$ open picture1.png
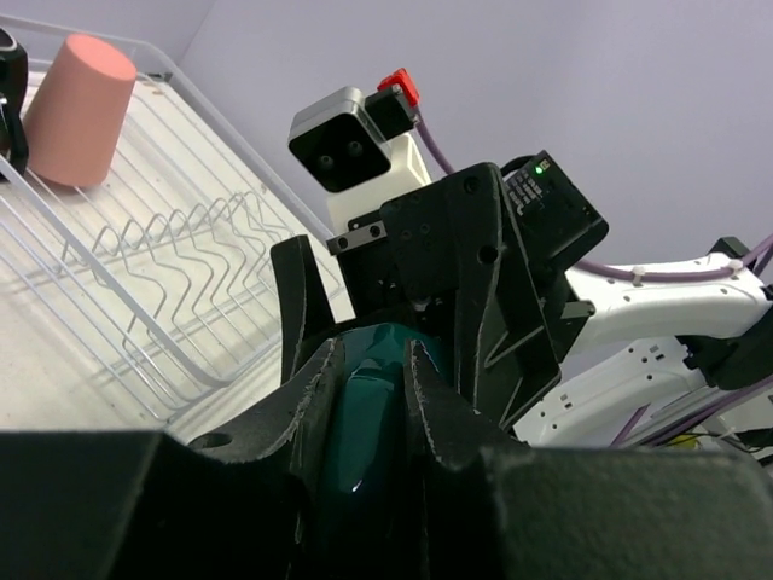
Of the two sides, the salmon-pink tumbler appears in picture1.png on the left.
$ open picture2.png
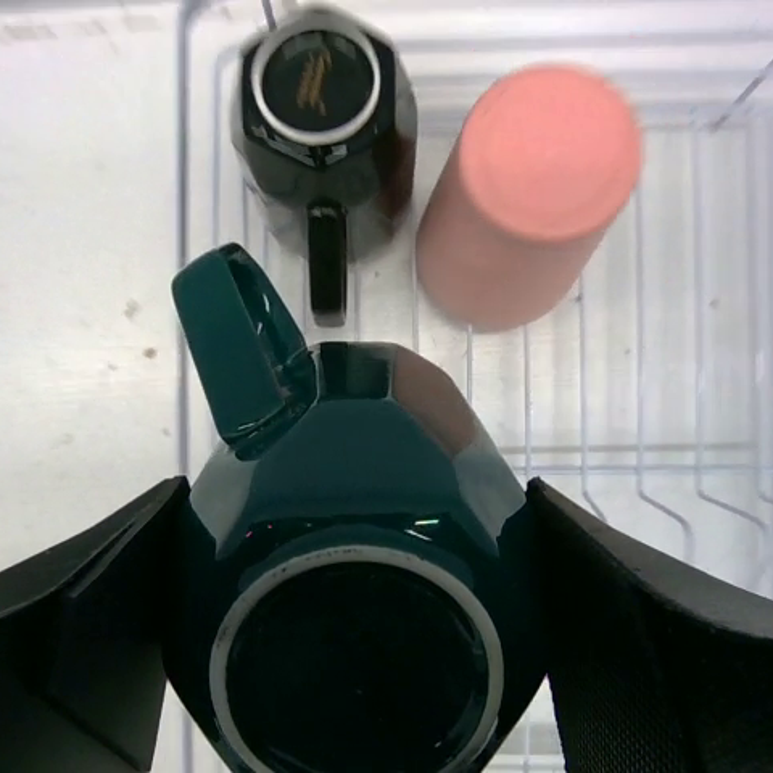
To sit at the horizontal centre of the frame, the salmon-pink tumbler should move left.
